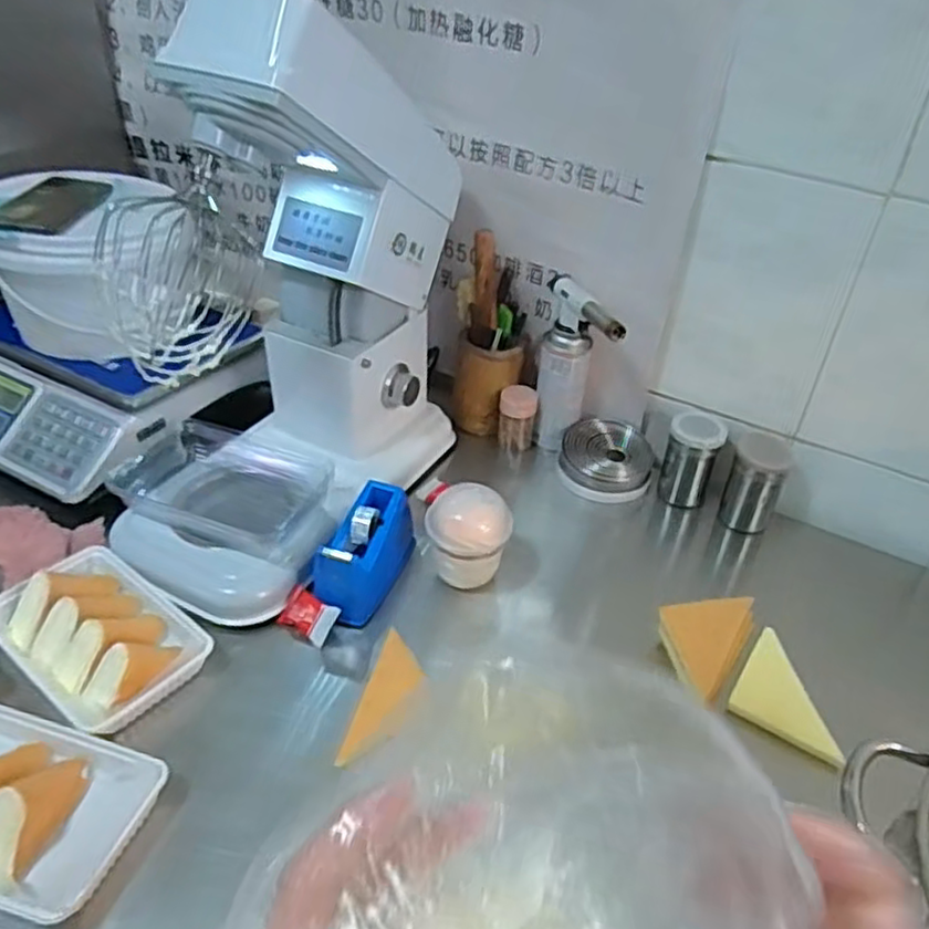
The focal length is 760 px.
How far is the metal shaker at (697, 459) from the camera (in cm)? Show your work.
Endpoints: (705, 412), (673, 507)
Real size ≈ 12.9 cm
Size in the image = √((705 - 673)² + (507 - 412)²) = 100 px
Distance from the camera = focal length · real size / size in the image = 760 · 12.9 / 100 = 98.0 cm
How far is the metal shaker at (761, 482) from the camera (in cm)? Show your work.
Endpoints: (768, 433), (744, 534)
Real size ≈ 13.1 cm
Size in the image = √((768 - 744)² + (534 - 433)²) = 104 px
Distance from the camera = focal length · real size / size in the image = 760 · 13.1 / 104 = 95.7 cm
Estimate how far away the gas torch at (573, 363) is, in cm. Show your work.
Endpoints: (576, 281), (549, 452)
Real size ≈ 22.5 cm
Size in the image = √((576 - 549)² + (452 - 281)²) = 173 px
Distance from the camera = focal length · real size / size in the image = 760 · 22.5 / 173 = 98.8 cm
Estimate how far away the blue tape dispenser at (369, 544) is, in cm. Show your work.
Endpoints: (405, 491), (325, 604)
Real size ≈ 15.0 cm
Size in the image = √((405 - 325)² + (604 - 491)²) = 138 px
Distance from the camera = focal length · real size / size in the image = 760 · 15.0 / 138 = 82.6 cm
